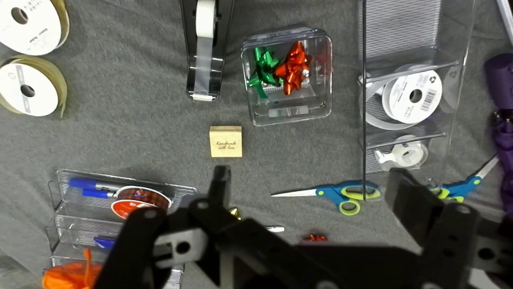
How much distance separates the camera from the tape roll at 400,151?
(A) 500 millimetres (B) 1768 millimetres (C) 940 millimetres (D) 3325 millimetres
A
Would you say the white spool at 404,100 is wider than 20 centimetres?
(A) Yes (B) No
B
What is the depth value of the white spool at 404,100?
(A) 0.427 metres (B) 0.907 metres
A
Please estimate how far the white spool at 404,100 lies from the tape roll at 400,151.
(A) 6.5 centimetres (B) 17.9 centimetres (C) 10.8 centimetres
C
